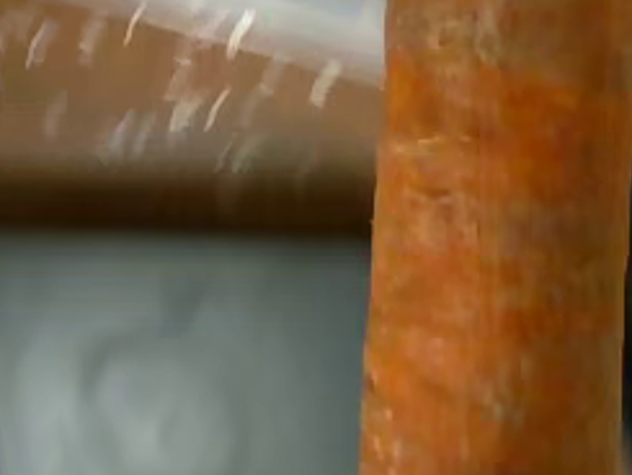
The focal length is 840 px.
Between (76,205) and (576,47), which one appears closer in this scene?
(576,47)

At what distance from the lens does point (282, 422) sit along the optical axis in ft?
1.19

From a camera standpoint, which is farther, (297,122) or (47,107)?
(47,107)

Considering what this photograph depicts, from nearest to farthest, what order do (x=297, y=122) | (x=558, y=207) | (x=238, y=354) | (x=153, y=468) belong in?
1. (x=558, y=207)
2. (x=297, y=122)
3. (x=238, y=354)
4. (x=153, y=468)

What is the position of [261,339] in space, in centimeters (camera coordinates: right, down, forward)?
(-2.1, 4.3, 35.9)

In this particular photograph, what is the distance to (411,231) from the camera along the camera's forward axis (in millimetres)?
87

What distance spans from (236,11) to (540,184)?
0.873 ft

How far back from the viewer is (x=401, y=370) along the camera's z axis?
0.280 ft

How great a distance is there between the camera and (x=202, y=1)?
1.104ft

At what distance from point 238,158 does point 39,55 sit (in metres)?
0.09

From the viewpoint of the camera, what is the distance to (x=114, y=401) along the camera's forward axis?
39.8cm

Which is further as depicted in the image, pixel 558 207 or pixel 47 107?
pixel 47 107

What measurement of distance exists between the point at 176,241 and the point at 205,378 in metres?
0.06

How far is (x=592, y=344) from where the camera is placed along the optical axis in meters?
0.08

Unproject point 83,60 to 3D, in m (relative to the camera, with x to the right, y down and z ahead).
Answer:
(-0.090, -0.069, 0.365)

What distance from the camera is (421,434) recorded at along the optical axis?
8.2 centimetres

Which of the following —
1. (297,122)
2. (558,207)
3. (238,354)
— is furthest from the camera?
(238,354)

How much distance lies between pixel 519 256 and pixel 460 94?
0.058 ft

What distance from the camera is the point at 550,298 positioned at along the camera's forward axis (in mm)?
81

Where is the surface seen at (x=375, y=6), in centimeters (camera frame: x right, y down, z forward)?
(2.2, -8.2, 30.8)

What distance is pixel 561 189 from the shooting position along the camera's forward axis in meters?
0.08

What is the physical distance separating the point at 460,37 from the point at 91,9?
29.6cm

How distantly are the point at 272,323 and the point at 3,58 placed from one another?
15.5 cm
